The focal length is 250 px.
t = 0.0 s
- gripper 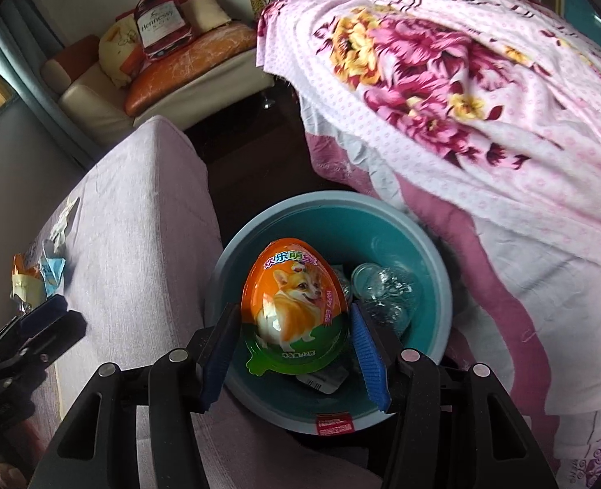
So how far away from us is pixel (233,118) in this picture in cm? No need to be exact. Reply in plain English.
About 117 centimeters.
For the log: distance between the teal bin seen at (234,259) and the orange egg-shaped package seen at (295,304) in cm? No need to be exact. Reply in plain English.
Approximately 17 centimeters.
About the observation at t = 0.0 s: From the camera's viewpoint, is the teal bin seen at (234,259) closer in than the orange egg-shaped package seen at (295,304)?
no
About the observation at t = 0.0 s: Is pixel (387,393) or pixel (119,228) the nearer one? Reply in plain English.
Pixel (387,393) is nearer.
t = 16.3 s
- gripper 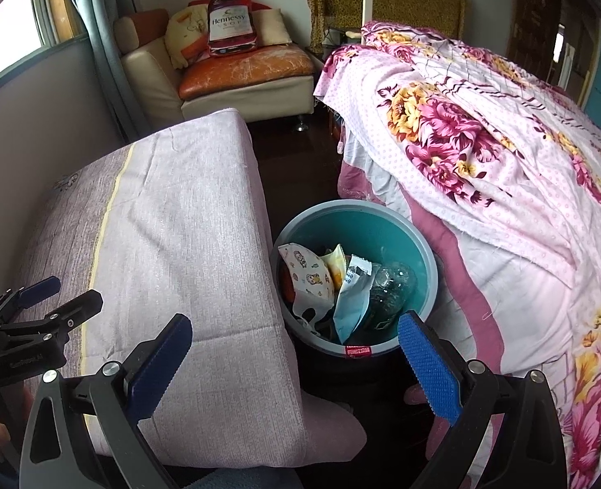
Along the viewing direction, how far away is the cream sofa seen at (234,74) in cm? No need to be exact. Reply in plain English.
I'd say 92 centimeters.
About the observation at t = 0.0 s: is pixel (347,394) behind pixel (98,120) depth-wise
no
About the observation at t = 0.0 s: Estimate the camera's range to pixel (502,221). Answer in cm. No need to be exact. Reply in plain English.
Somewhere near 14 centimeters.
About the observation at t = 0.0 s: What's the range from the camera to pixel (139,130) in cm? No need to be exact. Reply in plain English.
Approximately 36 centimeters.
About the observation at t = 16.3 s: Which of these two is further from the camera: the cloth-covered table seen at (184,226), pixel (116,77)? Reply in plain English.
I'd go with pixel (116,77).
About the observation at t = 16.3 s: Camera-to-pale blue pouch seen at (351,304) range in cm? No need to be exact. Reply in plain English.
34 centimeters.
